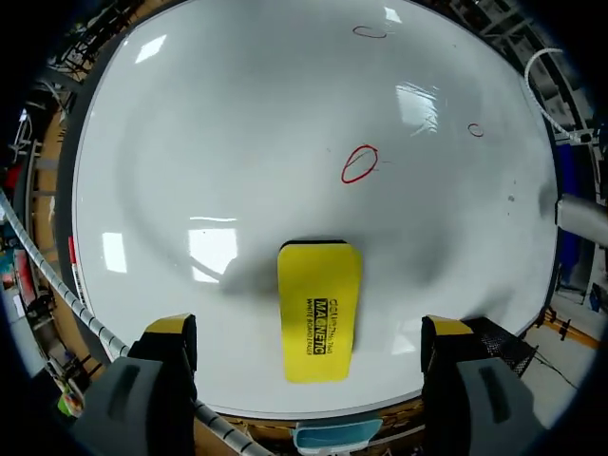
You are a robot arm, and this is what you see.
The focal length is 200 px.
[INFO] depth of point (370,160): 5.4 in
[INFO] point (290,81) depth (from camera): 4.9 in
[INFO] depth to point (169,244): 5.2 in
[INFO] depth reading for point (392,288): 5.8 in
